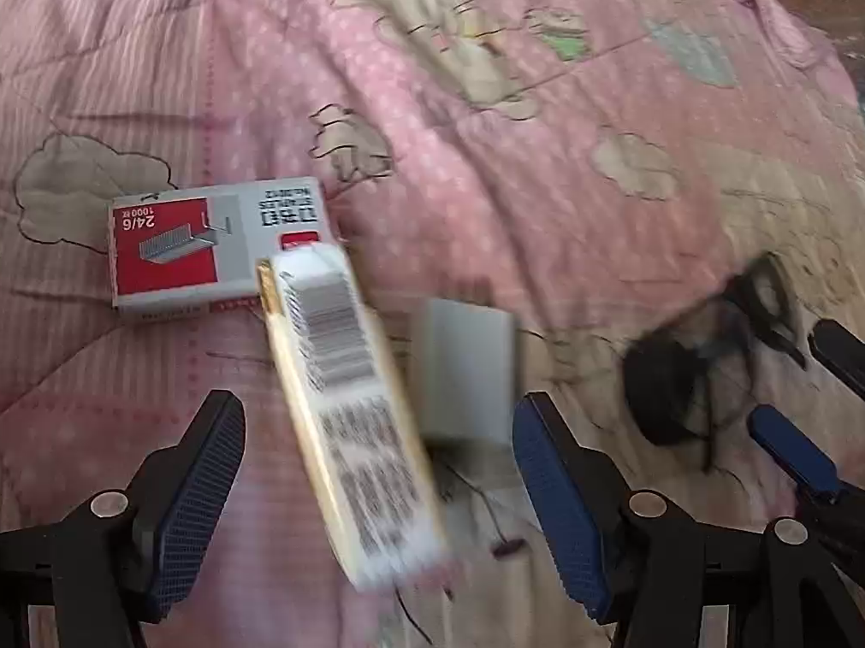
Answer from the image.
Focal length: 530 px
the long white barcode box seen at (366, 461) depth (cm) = 10.1
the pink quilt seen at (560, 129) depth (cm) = 23.5
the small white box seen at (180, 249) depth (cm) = 14.6
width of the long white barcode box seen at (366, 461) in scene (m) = 0.024
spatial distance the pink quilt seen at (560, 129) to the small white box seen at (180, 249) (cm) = 18.0
